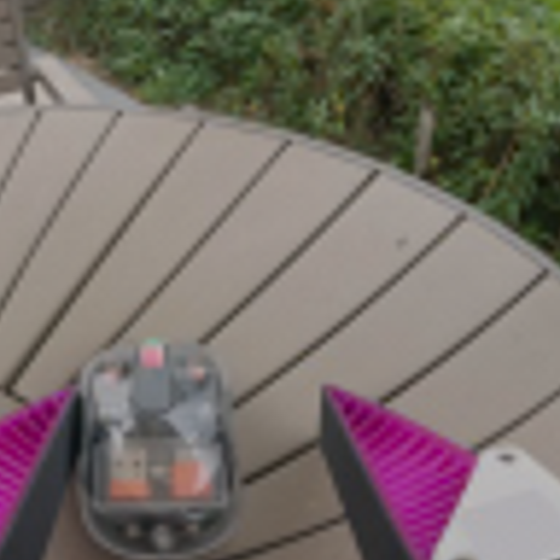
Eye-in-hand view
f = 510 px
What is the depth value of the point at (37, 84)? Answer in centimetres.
About 82.9 cm
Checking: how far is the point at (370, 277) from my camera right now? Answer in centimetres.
About 29.5 cm
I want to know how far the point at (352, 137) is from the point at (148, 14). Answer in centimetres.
About 109.9 cm
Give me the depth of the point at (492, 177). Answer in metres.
About 1.356 m
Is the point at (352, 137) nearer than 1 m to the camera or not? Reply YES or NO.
NO
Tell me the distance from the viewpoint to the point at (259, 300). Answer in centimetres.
About 27.3 cm
